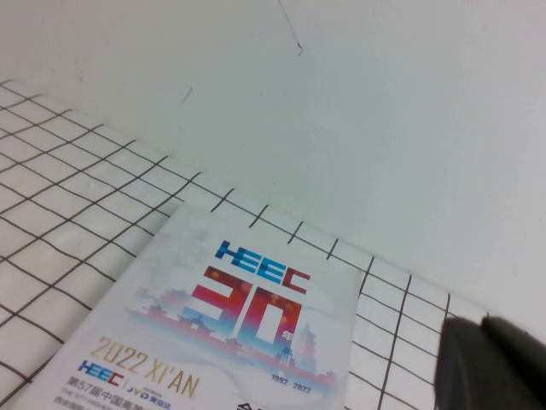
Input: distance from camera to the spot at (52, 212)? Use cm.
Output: Around 51.9 cm.
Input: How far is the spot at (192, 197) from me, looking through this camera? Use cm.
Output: Around 62.2 cm.
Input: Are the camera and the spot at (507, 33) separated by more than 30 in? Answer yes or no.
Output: No.
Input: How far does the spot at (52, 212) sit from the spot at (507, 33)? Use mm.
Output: Around 464 mm.
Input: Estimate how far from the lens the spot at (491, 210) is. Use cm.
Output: Around 56.5 cm.
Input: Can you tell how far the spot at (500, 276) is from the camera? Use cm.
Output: Around 60.0 cm.
